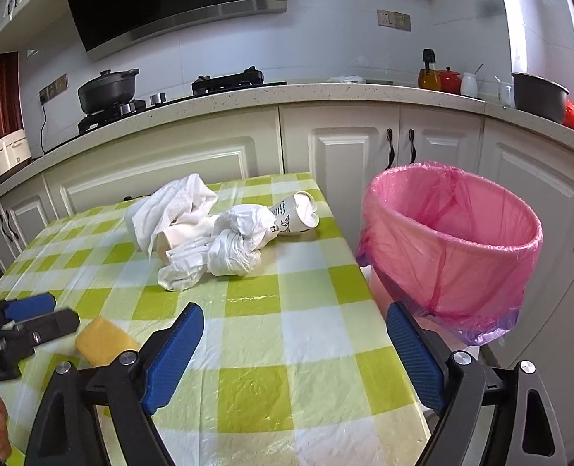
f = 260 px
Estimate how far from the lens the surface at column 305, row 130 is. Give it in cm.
54.4 cm
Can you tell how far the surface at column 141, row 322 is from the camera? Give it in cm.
22.8 cm
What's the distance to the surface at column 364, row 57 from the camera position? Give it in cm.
90.4 cm
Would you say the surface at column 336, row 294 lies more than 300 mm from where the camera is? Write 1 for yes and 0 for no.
0
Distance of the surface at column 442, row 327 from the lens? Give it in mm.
222 mm
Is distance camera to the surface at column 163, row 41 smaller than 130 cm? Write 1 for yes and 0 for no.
1
